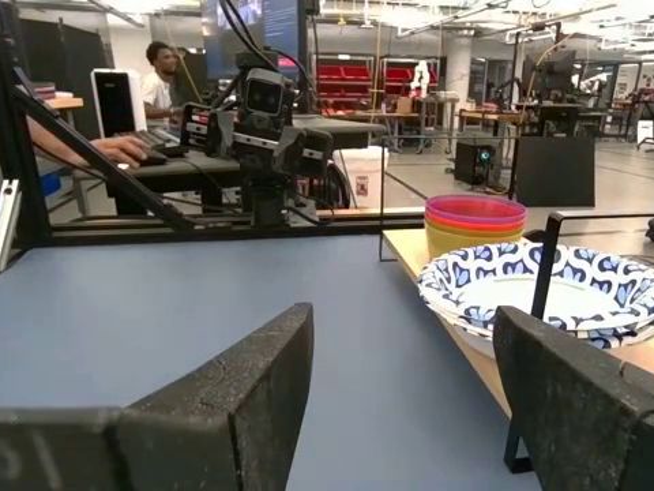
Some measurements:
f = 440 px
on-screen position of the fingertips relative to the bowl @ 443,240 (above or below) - Below.
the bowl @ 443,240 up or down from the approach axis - Down.
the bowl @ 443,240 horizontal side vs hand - Right.
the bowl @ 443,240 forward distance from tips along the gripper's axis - 15.1in.
